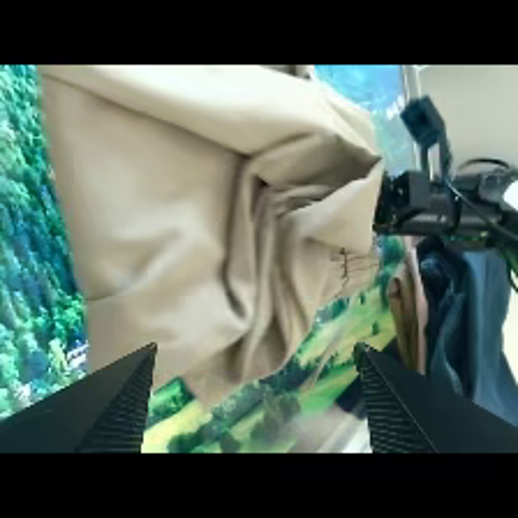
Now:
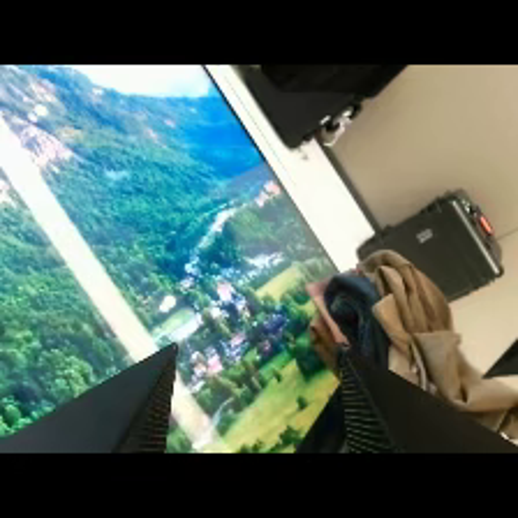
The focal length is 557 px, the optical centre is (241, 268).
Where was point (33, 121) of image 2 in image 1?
out of view
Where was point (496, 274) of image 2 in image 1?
out of view
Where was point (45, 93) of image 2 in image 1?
out of view
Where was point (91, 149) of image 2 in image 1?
out of view
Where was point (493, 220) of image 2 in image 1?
out of view
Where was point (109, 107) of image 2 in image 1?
out of view
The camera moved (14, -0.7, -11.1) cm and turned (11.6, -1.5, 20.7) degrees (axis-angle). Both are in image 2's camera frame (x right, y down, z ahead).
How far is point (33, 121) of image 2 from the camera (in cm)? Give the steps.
In image 1: out of view, so can't triangulate
Depth ≈ 66.0 cm
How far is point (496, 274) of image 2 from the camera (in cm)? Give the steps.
In image 1: out of view, so can't triangulate
Depth ≈ 244.8 cm
